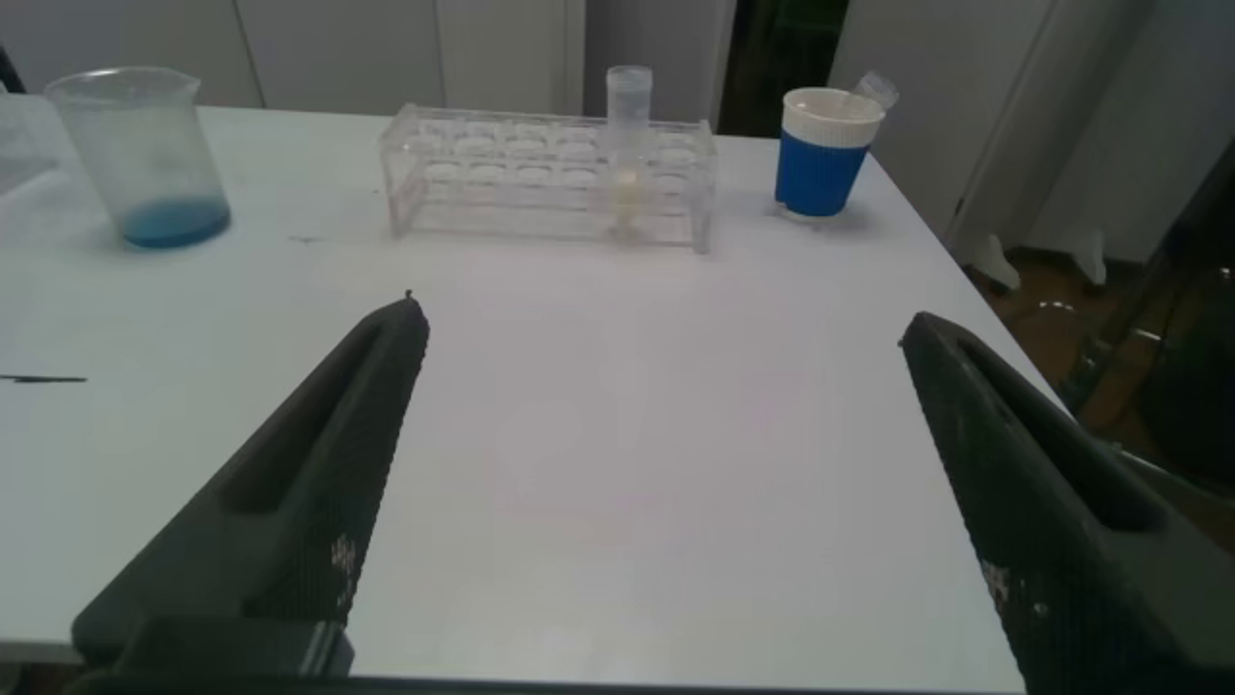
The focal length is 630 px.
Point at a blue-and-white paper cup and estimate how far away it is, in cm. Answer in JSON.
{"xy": [834, 116], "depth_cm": 50.1}
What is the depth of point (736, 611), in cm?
26.3
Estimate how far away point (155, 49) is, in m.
1.234
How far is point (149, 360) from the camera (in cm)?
35.8
